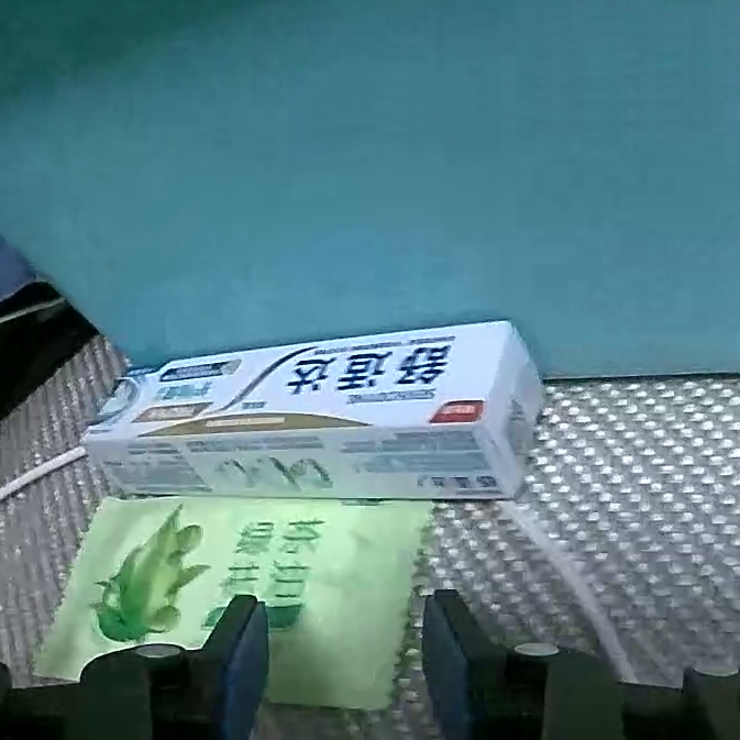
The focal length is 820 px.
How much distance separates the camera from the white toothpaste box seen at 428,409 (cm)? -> Approx. 16.4 centimetres
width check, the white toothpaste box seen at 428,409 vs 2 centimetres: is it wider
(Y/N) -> Y
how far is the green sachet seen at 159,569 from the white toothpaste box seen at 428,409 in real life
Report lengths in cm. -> Approx. 8.7 centimetres
